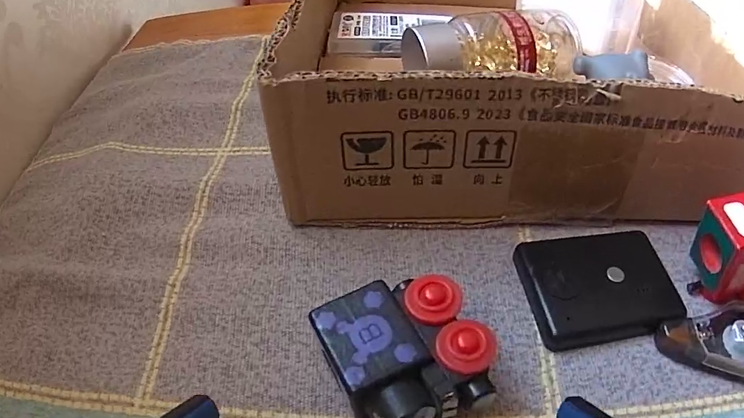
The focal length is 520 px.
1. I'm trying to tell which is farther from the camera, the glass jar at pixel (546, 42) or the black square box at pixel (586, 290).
glass jar
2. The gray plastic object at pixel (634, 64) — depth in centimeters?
23.1
